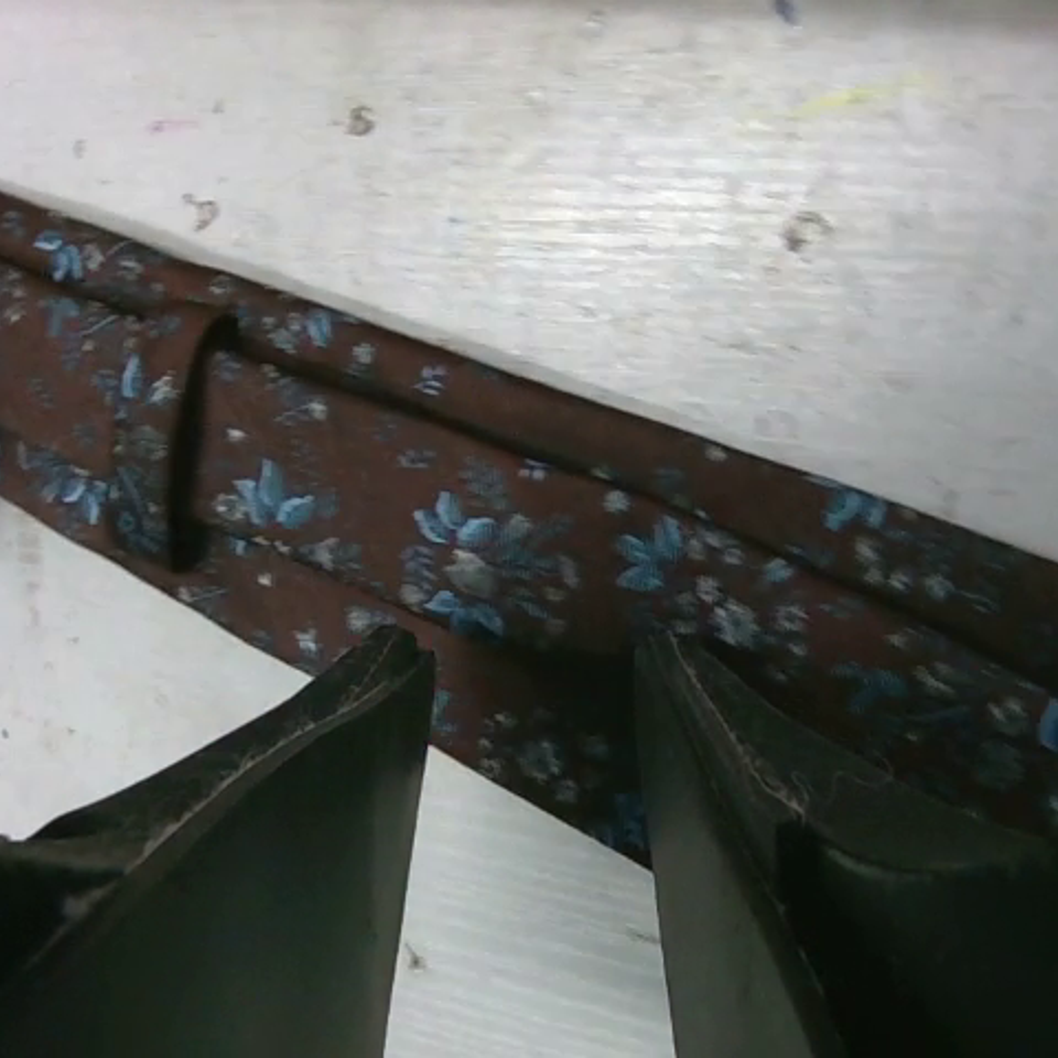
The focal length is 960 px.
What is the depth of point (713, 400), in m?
0.148
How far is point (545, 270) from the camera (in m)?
0.155
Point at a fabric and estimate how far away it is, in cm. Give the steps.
Location: (338, 483)
Opposite edges: (450, 751), (573, 397)
Size in the image = √((573 - 450)² + (751 - 397)²) = 375 px
Physical size ≈ 6.4 cm
Distance from the camera = focal length · physical size / size in the image = 960 · 6.4 / 375 = 16.4 cm
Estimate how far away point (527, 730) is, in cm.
15.9
